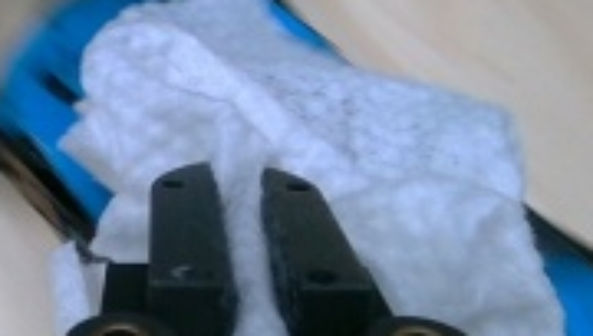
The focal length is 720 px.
Relative to the camera, the surface at (288, 87) sits at a depth of 0.12 m.
Between the surface at (337, 311) and the wipe at (317, 172), the lens is nearest to the surface at (337, 311).
When the surface at (416, 205) and the surface at (400, 324) are compared by distance to the camera, the closer is the surface at (400, 324).
Seen from the camera, the surface at (383, 159) lies at a depth of 0.11 m.
In this photo, of the surface at (308, 93) and the surface at (436, 37), the one closer to the camera is the surface at (308, 93).
The actual distance between the wipe at (317, 172) and the surface at (383, 159) is close to 0.01 m.
